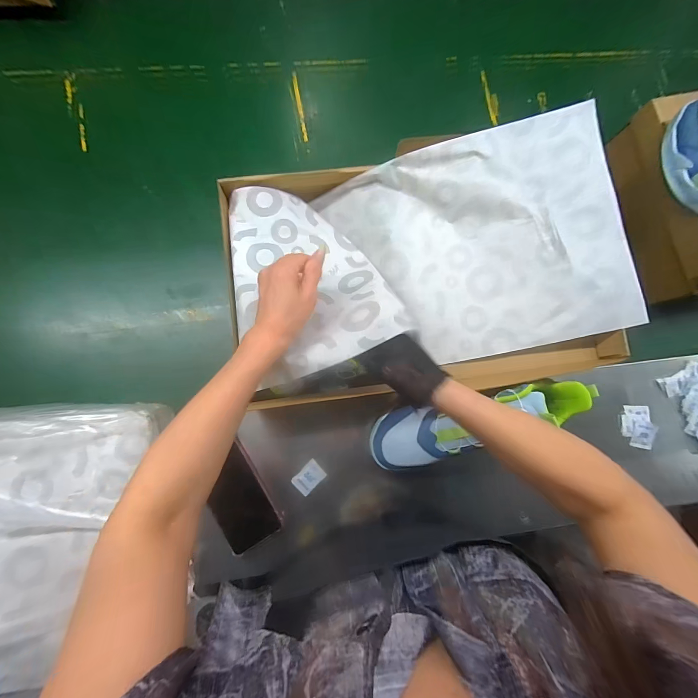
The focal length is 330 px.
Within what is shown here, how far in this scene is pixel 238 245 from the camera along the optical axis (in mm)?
448

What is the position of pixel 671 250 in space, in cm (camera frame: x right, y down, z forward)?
(52.4, -16.1, 54.3)

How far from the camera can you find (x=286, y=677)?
158mm

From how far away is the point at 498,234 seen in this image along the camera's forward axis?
45.5 cm

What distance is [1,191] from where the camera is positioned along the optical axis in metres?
0.537

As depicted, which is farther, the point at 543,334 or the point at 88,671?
the point at 543,334

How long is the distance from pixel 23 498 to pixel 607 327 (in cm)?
75.4

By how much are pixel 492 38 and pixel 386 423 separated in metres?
0.926

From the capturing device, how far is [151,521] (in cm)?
24.6

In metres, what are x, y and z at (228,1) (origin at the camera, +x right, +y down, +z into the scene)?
(-0.226, -0.649, 0.624)

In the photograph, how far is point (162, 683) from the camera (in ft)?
0.572

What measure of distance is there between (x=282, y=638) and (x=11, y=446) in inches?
17.55

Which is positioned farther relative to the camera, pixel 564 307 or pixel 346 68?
pixel 346 68

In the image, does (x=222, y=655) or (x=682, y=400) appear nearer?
(x=222, y=655)

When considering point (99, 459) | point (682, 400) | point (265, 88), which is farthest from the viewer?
point (265, 88)

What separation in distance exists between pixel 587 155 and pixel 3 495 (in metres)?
0.844

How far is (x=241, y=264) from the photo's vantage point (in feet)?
1.450

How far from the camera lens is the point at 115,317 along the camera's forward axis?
1.744 feet

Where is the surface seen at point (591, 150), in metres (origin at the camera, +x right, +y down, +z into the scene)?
(0.317, -0.260, 0.437)

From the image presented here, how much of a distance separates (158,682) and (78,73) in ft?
2.790

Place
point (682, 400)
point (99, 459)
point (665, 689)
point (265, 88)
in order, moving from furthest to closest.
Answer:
point (265, 88) → point (682, 400) → point (99, 459) → point (665, 689)

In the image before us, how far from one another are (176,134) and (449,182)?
49.4 centimetres

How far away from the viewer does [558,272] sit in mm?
441
